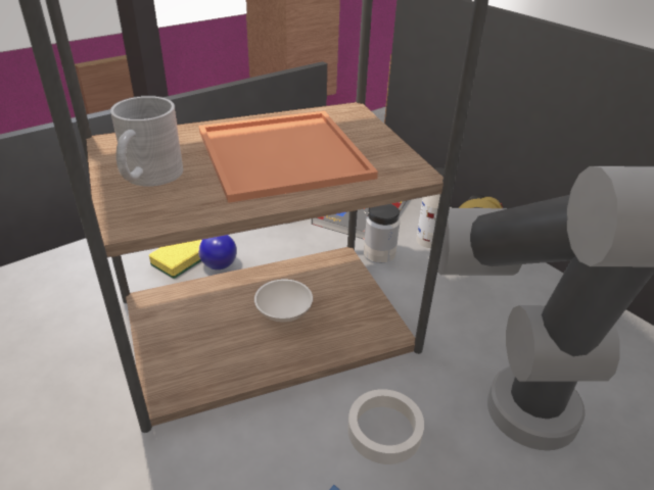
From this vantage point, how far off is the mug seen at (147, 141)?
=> 61.2 cm.
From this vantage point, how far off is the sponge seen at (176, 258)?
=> 97.2 cm.
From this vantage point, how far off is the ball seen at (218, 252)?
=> 94.7 cm.
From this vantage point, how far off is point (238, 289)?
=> 92.6 cm.
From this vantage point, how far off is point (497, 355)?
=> 84.4 cm.
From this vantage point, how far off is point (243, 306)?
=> 89.3 cm.
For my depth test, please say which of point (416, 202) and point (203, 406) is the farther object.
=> Point (416, 202).
